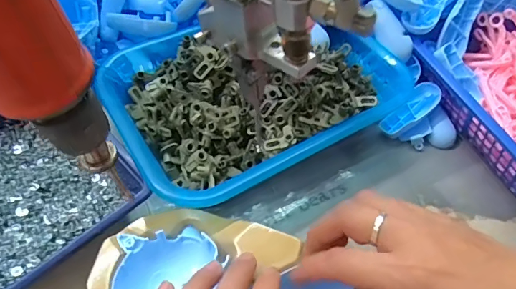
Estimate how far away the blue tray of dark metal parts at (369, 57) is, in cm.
39.2
